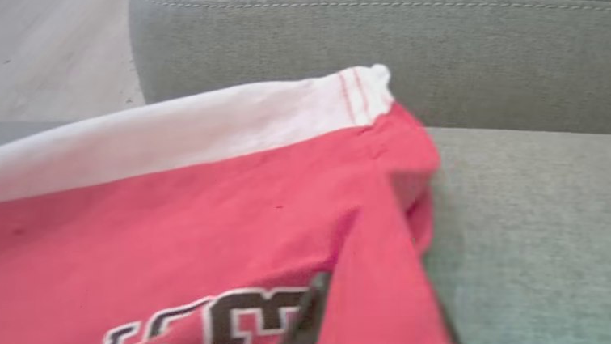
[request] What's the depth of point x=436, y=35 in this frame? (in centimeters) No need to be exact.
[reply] about 26 cm
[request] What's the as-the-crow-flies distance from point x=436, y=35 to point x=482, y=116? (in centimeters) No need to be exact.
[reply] about 6 cm
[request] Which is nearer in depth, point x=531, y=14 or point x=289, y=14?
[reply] point x=531, y=14
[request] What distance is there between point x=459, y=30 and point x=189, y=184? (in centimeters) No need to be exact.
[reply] about 20 cm
